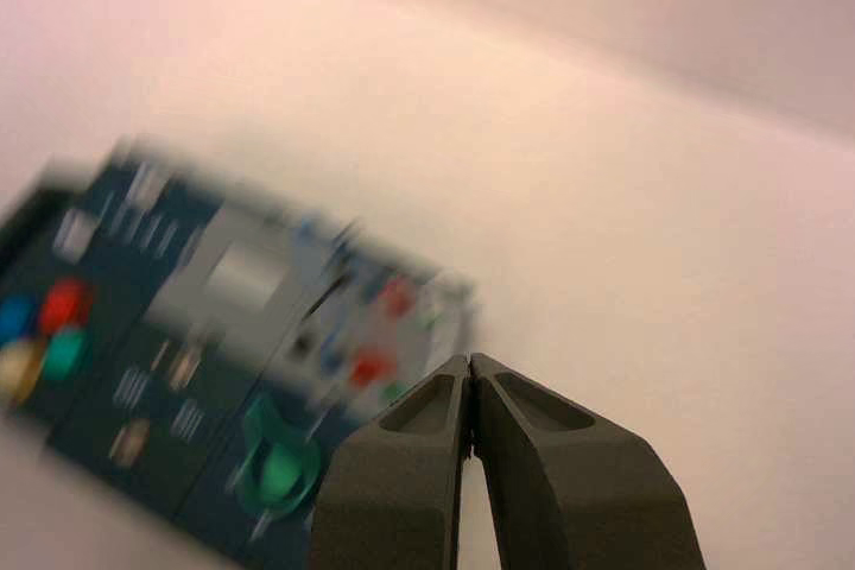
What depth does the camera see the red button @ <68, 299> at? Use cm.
Around 34.1 cm.

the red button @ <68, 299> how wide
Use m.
Around 0.029 m.

